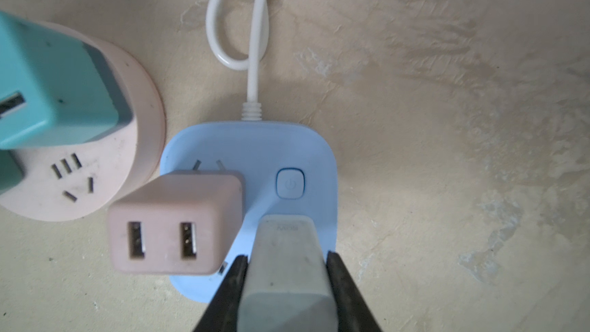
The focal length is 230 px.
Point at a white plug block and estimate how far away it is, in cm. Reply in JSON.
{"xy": [288, 310], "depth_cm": 6.6}
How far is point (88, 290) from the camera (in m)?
0.164
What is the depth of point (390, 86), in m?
0.149
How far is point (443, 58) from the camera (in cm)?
14.8
